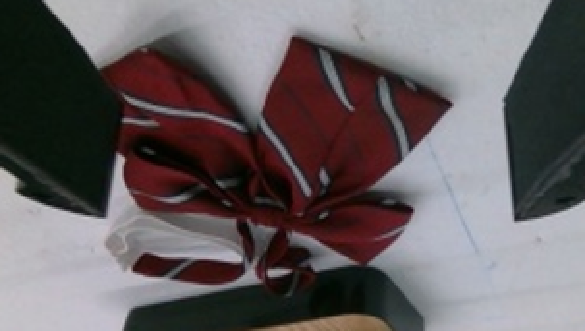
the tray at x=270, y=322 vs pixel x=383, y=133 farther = tray at x=270, y=322
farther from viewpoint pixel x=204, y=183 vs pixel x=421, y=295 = pixel x=421, y=295
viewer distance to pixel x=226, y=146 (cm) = 23.1
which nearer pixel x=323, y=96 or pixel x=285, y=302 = pixel x=323, y=96
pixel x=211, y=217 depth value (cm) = 27.8
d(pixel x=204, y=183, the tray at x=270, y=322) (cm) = 11.1
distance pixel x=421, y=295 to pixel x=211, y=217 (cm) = 14.0
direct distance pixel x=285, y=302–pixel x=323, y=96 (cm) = 15.1
